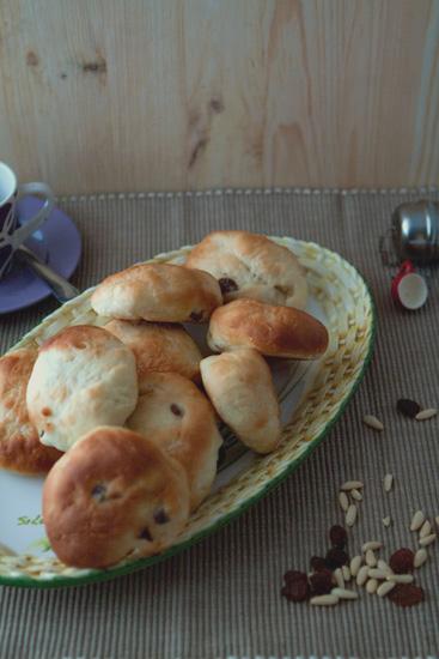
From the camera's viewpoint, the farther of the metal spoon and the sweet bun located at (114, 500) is the metal spoon.
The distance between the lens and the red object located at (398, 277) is 88.1 cm.
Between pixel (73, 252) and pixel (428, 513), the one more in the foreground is pixel (428, 513).
